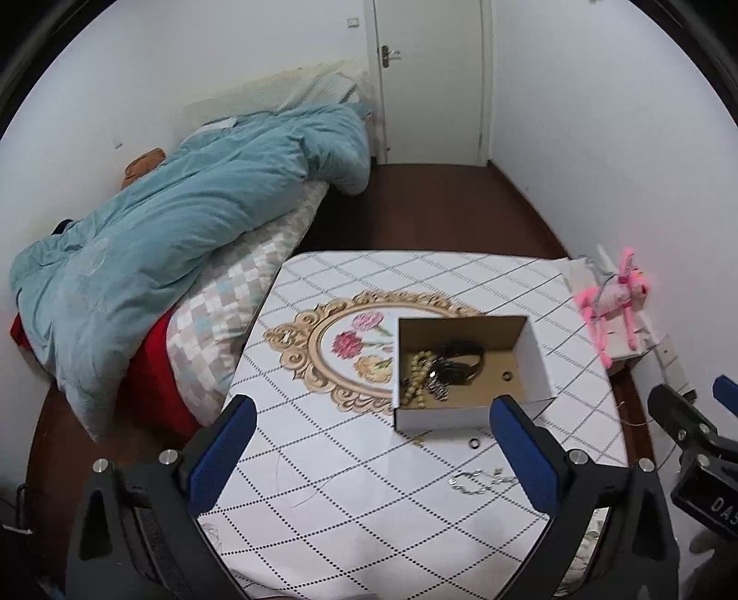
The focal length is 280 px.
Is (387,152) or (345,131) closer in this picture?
(345,131)

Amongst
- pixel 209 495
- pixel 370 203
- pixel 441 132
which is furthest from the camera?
pixel 441 132

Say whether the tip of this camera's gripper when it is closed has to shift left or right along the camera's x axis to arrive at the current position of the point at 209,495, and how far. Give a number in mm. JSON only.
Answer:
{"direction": "left", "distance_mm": 49}

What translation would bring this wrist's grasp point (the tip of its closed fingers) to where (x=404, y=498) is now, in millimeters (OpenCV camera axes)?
(36, 167, 130)

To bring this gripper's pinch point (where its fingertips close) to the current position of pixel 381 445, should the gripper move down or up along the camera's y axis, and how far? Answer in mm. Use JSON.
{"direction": "down", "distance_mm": 118}

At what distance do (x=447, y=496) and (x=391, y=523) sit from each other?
67 mm

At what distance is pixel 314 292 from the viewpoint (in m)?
0.48

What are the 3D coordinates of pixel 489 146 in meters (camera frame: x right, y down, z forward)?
(0.982, -1.404, 1.920)

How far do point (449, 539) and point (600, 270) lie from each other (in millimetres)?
964

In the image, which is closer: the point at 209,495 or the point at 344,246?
the point at 209,495

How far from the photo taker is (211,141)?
1.31m

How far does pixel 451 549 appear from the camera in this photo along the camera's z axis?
0.698 ft

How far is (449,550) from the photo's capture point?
21.2cm

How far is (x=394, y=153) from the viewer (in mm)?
2072

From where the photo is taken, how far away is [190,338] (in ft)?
1.28

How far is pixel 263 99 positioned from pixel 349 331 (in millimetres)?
2196

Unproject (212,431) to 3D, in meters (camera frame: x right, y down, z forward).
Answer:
(-0.054, 0.040, 0.079)

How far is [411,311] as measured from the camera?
0.44 meters

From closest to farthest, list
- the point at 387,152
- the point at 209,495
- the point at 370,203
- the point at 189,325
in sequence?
1. the point at 209,495
2. the point at 189,325
3. the point at 370,203
4. the point at 387,152

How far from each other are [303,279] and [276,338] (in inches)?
5.39

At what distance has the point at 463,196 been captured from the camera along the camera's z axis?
166.8 centimetres

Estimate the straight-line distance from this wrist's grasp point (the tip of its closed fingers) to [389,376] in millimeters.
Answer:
244

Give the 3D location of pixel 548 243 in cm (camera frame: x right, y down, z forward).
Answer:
(94.8, -38.1, 127.6)

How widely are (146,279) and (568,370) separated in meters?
0.67

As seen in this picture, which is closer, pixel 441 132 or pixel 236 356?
pixel 236 356

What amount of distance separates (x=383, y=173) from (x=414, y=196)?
495mm

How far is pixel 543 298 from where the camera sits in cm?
43.9
